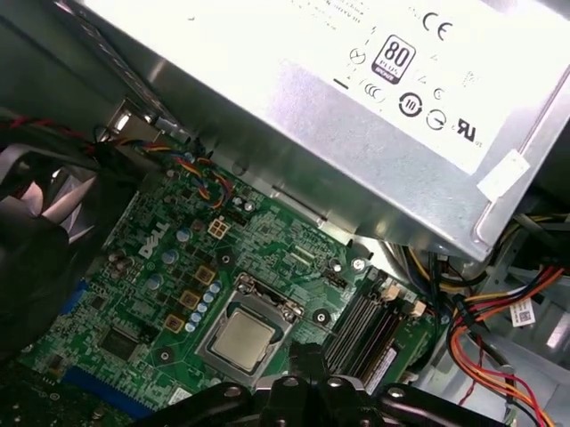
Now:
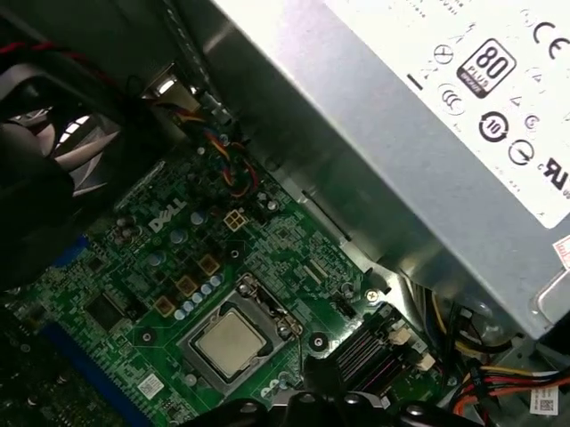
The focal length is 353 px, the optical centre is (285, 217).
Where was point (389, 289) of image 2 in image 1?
[372, 254]
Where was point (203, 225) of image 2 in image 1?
[190, 241]
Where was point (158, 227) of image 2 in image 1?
[149, 253]
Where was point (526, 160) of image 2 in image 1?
[441, 125]
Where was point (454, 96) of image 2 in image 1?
[374, 87]
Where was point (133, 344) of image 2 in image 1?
[153, 366]
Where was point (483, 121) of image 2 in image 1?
[401, 102]
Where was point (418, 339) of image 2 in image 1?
[407, 291]
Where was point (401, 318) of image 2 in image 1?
[387, 276]
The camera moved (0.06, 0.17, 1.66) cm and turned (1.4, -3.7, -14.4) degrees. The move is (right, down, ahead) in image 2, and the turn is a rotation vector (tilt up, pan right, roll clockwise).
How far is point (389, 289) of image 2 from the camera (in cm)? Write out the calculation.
In image 1: (372, 254)
Lens distortion: small
With the camera's turn undone = (372, 254) rotated by (-1.4, 3.7, 14.4) degrees = (383, 287)
Disparity in x = 383 - 389 = -6 px, too small to triangulate
Depth ~ 22.9 cm
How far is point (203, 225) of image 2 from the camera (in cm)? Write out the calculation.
In image 1: (190, 241)
Lens distortion: small
With the camera's turn undone = (190, 241) rotated by (-1.4, 3.7, 14.4) degrees = (210, 228)
Disparity in x = 210 - 203 = 7 px, too small to triangulate
Depth ~ 21.9 cm
